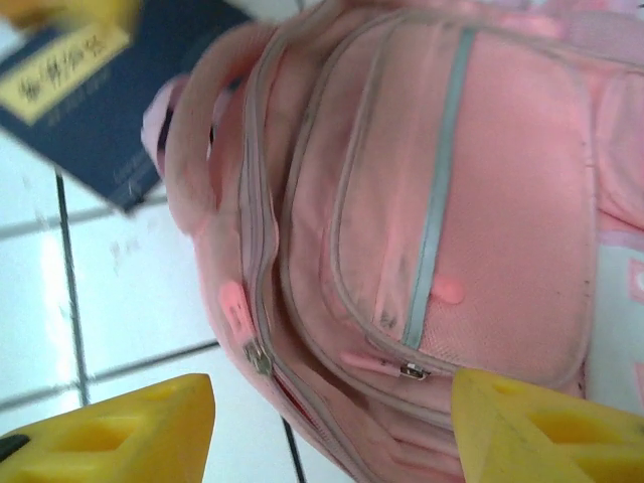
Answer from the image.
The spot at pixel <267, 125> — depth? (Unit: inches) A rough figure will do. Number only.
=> 9
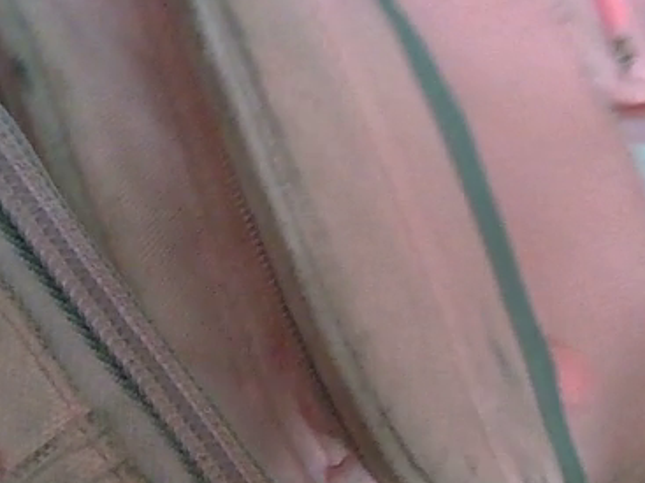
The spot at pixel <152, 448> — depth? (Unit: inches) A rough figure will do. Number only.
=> 5
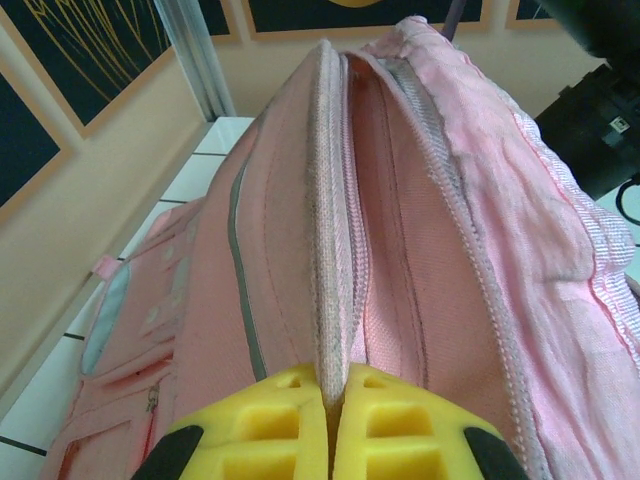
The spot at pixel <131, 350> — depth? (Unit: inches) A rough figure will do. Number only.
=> 14
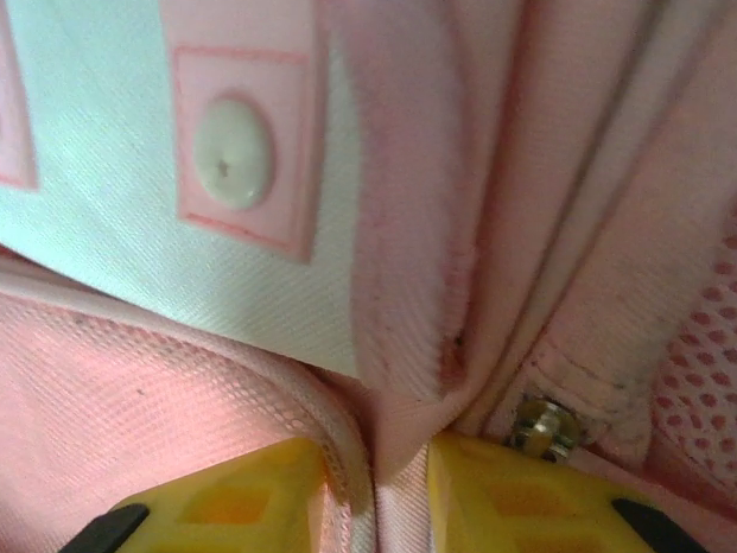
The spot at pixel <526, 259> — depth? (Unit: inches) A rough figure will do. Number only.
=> 3
